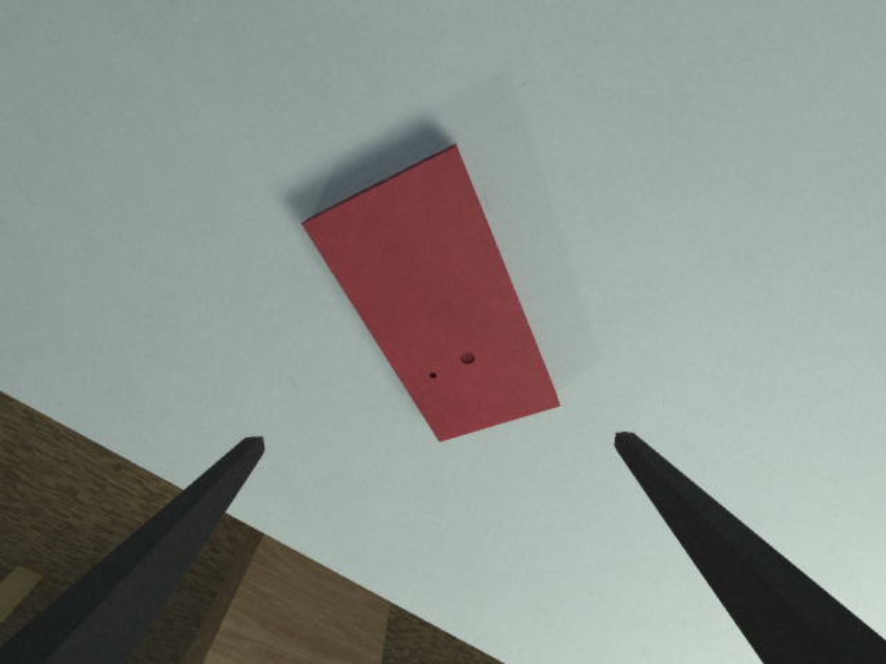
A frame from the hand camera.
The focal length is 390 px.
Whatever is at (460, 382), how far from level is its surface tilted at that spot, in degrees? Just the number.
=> 0
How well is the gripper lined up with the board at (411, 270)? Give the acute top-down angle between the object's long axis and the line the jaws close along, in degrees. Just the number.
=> 65
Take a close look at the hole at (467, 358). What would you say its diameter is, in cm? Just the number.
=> 1
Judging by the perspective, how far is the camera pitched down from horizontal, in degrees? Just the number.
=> 60
